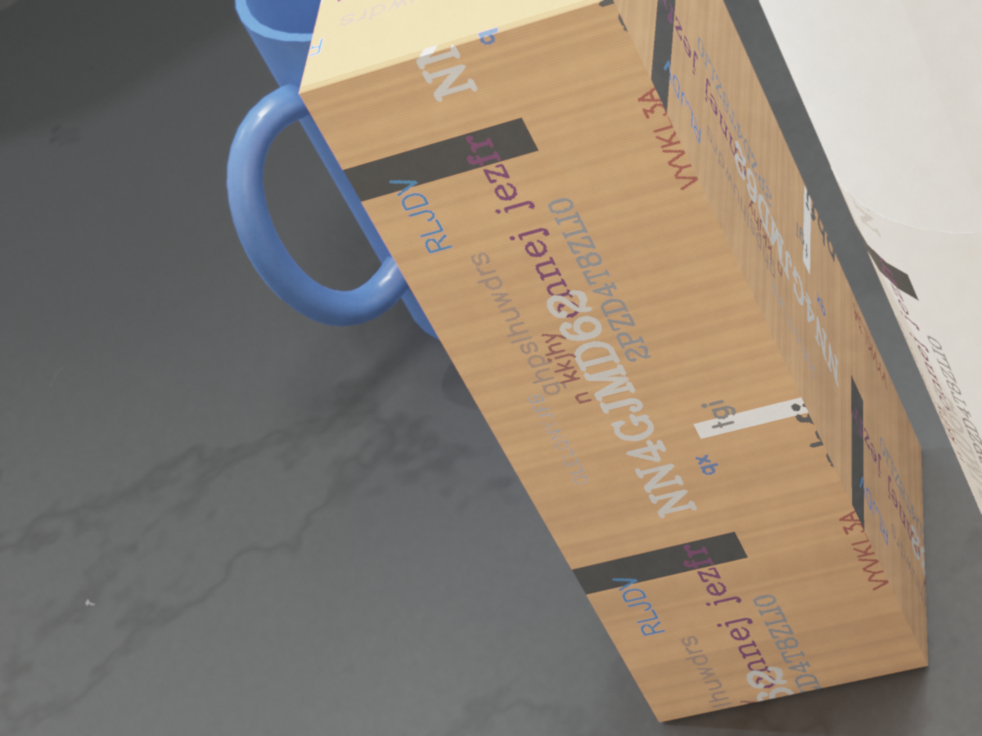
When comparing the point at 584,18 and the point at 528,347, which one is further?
the point at 528,347

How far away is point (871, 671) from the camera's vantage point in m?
0.640

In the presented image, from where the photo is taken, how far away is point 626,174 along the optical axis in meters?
0.549

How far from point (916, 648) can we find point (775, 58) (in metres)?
0.265

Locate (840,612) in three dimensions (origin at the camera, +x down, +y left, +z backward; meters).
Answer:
(0.056, -0.079, -0.627)

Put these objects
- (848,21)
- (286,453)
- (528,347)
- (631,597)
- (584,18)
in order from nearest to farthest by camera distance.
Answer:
(848,21), (584,18), (528,347), (631,597), (286,453)

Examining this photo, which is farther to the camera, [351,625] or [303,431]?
[303,431]

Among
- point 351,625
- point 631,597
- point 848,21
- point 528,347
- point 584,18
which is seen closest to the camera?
point 848,21

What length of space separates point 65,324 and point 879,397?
336mm

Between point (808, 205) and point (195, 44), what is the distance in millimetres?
417

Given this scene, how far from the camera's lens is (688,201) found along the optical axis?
0.552 m

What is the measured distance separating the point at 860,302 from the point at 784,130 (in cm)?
9.0

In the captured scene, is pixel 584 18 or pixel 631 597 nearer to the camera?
pixel 584 18

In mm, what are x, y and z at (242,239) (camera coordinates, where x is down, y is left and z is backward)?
(-35, 68, -755)

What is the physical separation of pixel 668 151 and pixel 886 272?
0.050 metres

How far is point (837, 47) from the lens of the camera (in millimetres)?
479

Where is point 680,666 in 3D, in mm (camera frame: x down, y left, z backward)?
(70, -44, -645)

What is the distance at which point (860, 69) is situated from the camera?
47.9cm

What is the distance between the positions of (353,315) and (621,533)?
0.185 m

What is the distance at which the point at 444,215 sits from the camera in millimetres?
561

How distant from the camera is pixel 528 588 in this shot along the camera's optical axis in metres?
0.714

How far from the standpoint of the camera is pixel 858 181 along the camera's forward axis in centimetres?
50.9

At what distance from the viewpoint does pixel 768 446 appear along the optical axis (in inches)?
23.42
